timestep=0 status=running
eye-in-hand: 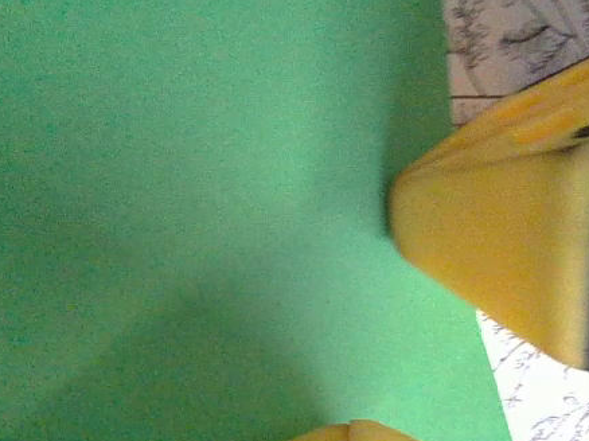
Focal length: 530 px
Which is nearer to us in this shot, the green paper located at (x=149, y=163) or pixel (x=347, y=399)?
green paper located at (x=149, y=163)

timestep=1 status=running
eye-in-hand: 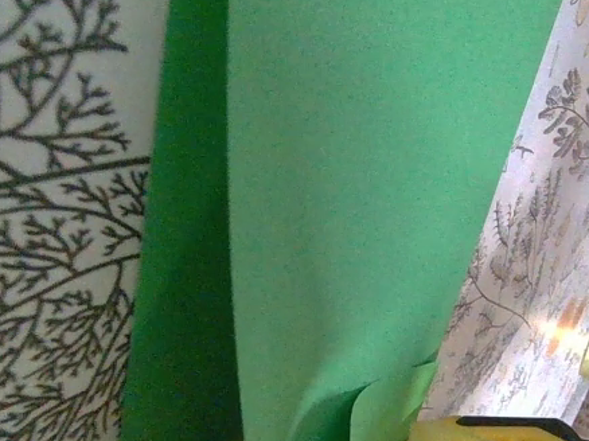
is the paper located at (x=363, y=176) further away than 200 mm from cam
no

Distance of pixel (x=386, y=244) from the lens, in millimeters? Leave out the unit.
97

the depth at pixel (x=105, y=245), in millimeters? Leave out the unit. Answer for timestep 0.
70

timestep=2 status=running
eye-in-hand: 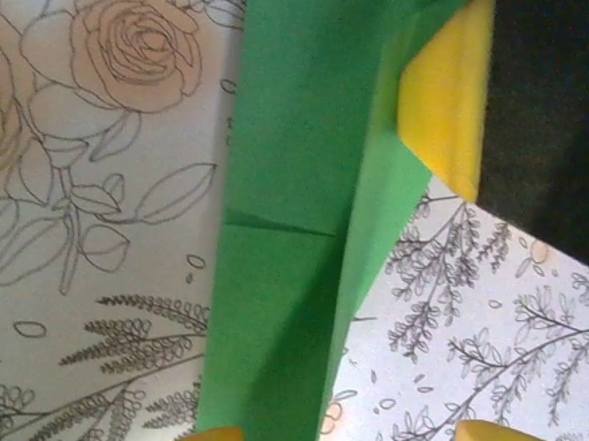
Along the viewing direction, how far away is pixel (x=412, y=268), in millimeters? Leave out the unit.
148

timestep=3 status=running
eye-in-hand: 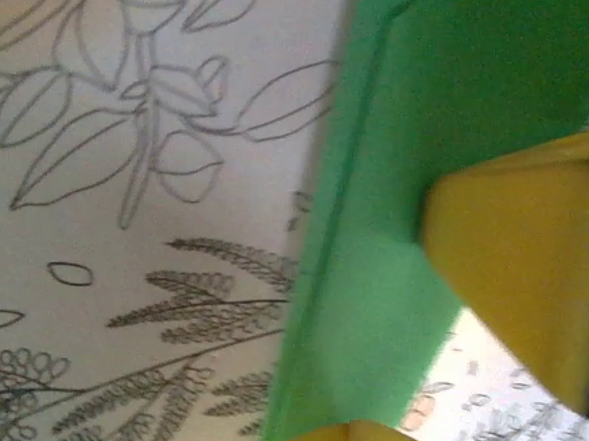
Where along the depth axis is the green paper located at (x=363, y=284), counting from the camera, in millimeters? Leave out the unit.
92

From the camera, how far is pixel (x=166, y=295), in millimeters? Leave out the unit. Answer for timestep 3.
77

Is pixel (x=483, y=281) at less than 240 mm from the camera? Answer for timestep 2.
yes

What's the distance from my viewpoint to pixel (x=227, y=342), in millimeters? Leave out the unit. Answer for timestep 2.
120

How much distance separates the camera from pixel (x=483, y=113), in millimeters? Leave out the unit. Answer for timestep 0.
106

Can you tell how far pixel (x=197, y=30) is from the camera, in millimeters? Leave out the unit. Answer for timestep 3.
71

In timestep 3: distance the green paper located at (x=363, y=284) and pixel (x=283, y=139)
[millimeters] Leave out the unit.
30

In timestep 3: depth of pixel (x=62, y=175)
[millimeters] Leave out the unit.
68

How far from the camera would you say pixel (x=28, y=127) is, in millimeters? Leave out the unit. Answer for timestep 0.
63

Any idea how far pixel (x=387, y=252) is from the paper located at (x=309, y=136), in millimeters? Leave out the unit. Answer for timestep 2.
39

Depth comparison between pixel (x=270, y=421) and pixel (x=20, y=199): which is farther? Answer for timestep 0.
pixel (x=270, y=421)

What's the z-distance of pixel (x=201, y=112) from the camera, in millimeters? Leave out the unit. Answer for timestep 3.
74

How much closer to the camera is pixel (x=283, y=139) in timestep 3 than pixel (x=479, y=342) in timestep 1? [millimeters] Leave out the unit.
96

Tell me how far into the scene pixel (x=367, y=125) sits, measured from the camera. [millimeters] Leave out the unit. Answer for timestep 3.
86

